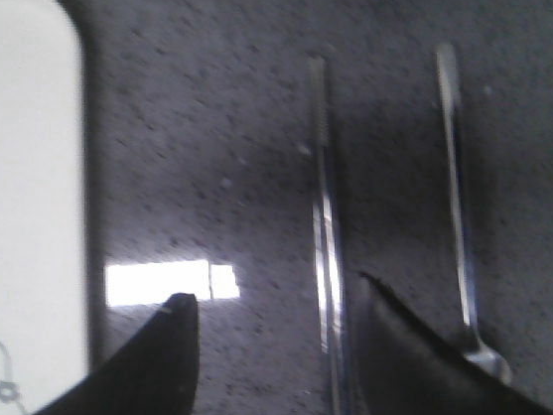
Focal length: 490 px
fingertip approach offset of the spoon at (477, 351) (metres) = 0.091
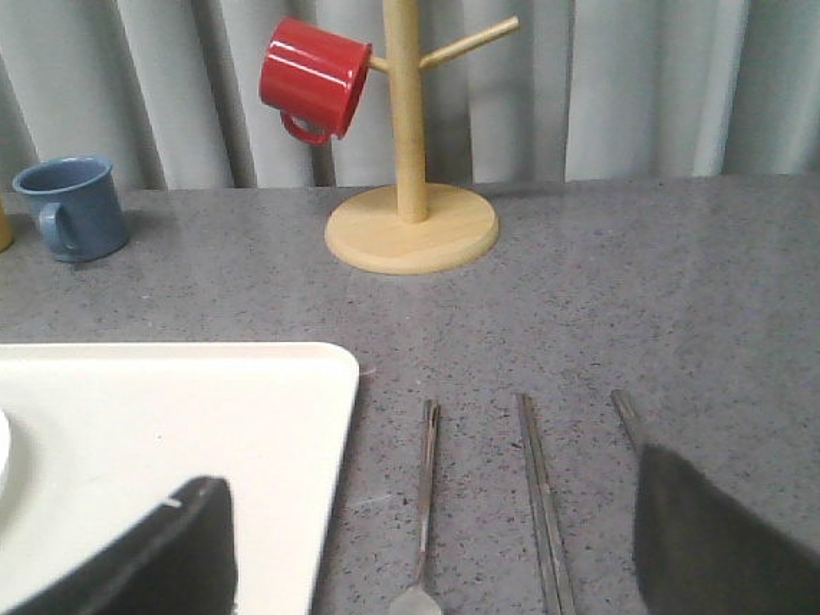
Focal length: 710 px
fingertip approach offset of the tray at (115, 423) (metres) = 0.277
